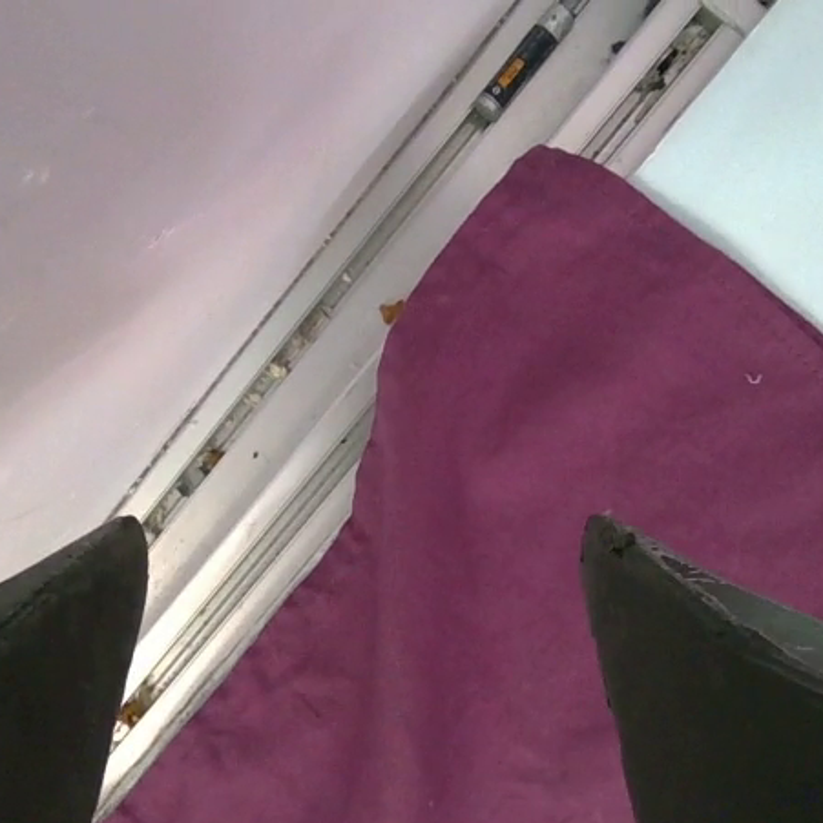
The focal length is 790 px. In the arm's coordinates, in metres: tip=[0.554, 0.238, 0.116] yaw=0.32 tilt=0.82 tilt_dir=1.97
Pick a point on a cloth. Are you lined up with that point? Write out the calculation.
Cloth: at (606, 382)
Where the gripper would land if lowered vertically: (388, 480)
Gap right in the image ≈ 0.064 m
Gap up in the image ≈ 0.030 m
Image right, in the arm's axes = (cos(yaw), sin(yaw)) = (cos(0.32), sin(0.32)) = (0.949, 0.315)
Image up, in the arm's axes = (-sin(yaw), cos(yaw)) = (-0.315, 0.949)
Move = gap right * image right + gap up * image up = 0.064 * (0.949, 0.315) + 0.030 * (-0.315, 0.949) = (0.051, 0.049) m
New position = tip + move = (0.554, 0.238) + (0.051, 0.049) = (0.605, 0.287) m
Length of the move = sqrt(0.051^2 + 0.049^2) = 0.071 m
Lined up (within 0.02 m)? 0.071 >= 0.02, so no
